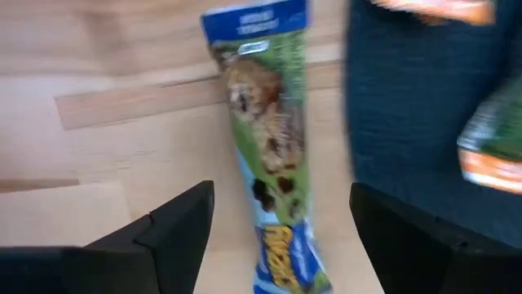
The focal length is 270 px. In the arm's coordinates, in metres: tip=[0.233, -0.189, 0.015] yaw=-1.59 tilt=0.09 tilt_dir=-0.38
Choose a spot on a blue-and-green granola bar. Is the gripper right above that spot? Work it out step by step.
Blue-and-green granola bar: pixel (267, 155)
Spot straight below the gripper: (284, 185)
Offset right in the picture ≈ -0.007 m
Offset up in the picture ≈ 0.014 m
Picture right, in the arm's axes = (cos(yaw), sin(yaw)) = (cos(-1.59), sin(-1.59)) = (-0.019, -1.000)
Picture up, in the arm's axes = (-sin(yaw), cos(yaw)) = (1.000, -0.019)
Move = offset right × picture right + offset up × picture up = -0.007 × (-0.019, -1.000) + 0.014 × (1.000, -0.019) = (0.014, 0.007) m
Target = tip + move = (0.233, -0.189) + (0.014, 0.007) = (0.247, -0.182) m
Distance to move = √(0.014² + 0.007²) = 0.016 m
Lined up (within 0.02 m)? 0.016 < 0.02, so yes
